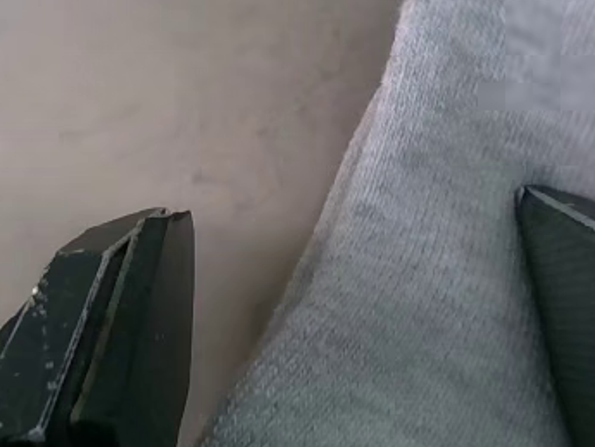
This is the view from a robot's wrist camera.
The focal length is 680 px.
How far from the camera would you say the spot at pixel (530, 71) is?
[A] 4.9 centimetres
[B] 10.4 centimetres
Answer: B
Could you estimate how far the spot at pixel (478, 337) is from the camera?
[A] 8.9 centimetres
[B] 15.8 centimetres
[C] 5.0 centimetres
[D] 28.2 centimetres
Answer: A
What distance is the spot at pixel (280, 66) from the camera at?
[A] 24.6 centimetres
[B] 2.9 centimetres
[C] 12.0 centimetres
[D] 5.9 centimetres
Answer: C
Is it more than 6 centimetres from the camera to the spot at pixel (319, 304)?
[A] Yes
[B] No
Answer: A
